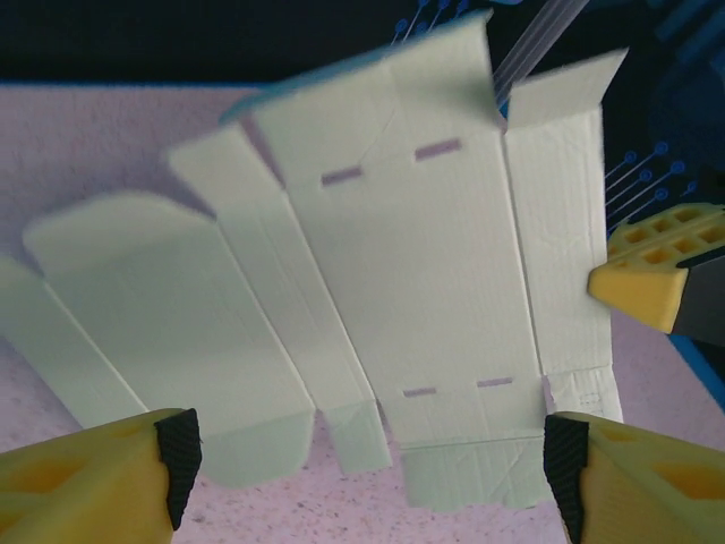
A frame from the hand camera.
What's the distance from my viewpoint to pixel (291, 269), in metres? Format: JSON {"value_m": 0.231}
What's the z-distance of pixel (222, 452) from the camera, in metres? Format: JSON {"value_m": 0.294}
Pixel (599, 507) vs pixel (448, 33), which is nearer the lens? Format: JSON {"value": "pixel (599, 507)"}
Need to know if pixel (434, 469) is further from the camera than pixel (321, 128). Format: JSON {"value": true}
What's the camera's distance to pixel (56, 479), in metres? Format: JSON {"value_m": 0.070}
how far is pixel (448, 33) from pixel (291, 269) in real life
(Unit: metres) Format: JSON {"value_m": 0.130}
